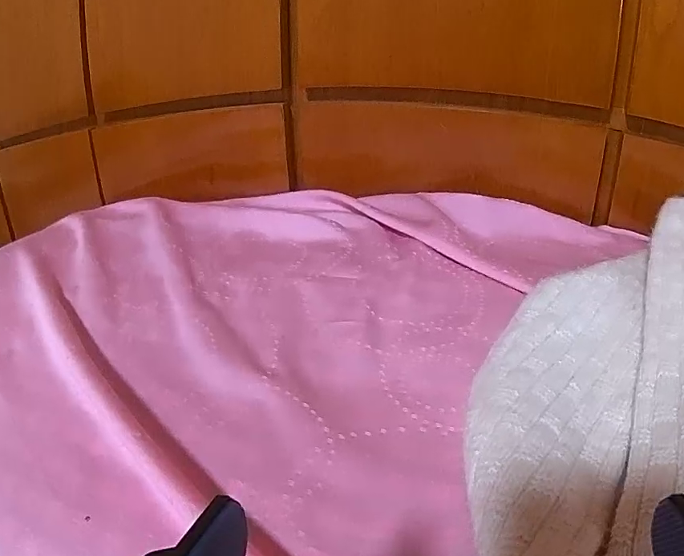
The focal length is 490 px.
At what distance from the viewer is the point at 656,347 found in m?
0.263

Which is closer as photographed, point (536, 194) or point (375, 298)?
point (375, 298)

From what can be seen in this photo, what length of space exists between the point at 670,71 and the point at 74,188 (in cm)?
94.9

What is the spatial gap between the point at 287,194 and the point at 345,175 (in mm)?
84

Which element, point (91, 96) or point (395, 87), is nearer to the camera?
point (395, 87)

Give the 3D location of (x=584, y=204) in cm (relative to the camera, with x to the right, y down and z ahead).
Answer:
(29.7, -10.1, 56.0)

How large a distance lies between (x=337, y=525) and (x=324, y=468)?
3.9 centimetres

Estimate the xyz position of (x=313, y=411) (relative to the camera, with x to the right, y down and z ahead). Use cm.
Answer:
(-1.9, 8.3, 30.2)

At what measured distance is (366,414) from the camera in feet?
0.976

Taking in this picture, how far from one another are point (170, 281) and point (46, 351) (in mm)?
141

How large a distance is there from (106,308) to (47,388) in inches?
4.14

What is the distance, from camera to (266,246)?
19.76 inches

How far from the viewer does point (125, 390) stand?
13.17 inches

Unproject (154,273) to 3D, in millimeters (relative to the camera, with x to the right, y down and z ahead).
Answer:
(-193, -11, 479)

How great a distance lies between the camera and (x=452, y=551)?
0.208 m

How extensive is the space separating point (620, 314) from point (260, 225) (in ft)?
1.257

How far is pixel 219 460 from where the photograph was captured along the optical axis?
0.271 m

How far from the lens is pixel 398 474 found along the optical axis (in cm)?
25.4

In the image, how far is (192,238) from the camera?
53.7 cm

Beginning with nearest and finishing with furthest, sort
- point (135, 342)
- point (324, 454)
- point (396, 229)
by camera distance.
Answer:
point (324, 454)
point (135, 342)
point (396, 229)

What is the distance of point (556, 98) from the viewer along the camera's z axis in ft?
1.713

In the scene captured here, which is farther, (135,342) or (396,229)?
(396,229)

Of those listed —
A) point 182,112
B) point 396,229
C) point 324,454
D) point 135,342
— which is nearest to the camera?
point 324,454
